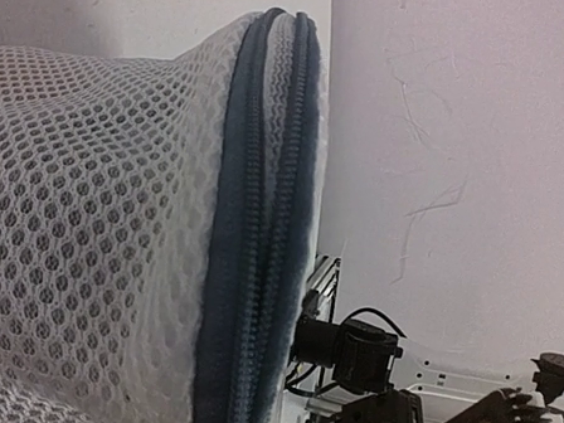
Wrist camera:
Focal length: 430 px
Who's farther from the camera here, the point at [361, 242] or the point at [265, 312]?
(a) the point at [361, 242]
(b) the point at [265, 312]
a
Who's farther from the camera here, the point at [499, 82] or the point at [327, 224]?
(a) the point at [499, 82]
(b) the point at [327, 224]
b
Who's farther from the camera here, the point at [175, 365] or the point at [447, 281]?
(a) the point at [447, 281]
(b) the point at [175, 365]
a
Could you estimate how far the point at [412, 180] is from the camera?
(a) 0.666 metres
(b) 1.445 metres
(c) 6.797 metres
(d) 3.134 metres
a
What's the spatial distance between the point at [265, 312] and the point at [499, 82]?
(a) 0.391 metres
(b) 0.659 metres
(c) 1.111 metres
(d) 0.232 metres
b
So how far is the point at [361, 242] from the point at [327, 224]?
(a) 0.065 metres
(b) 0.025 metres
(c) 0.040 metres
(d) 0.015 metres
a
